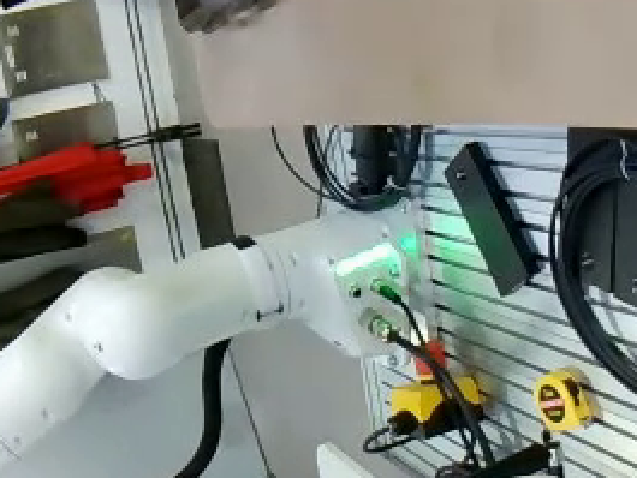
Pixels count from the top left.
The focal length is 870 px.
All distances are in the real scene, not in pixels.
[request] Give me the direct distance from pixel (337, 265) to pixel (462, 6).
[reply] Roughly 48.9 cm.
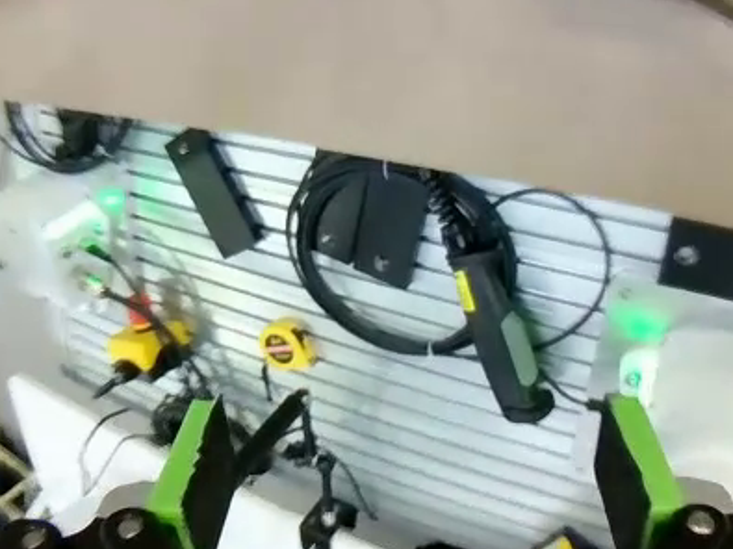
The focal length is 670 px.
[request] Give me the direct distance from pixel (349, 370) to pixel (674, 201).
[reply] Roughly 45.5 cm.
